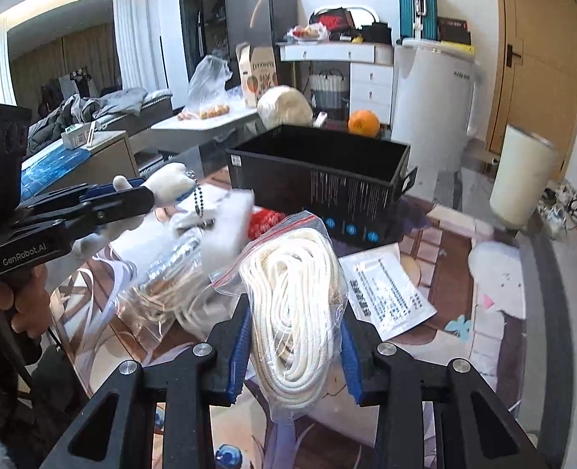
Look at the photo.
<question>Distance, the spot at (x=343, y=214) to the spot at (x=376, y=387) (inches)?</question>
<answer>6.8</answer>
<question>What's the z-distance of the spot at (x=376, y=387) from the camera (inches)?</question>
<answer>2.5</answer>
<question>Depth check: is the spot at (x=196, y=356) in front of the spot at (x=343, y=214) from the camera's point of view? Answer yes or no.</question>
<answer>Yes.</answer>
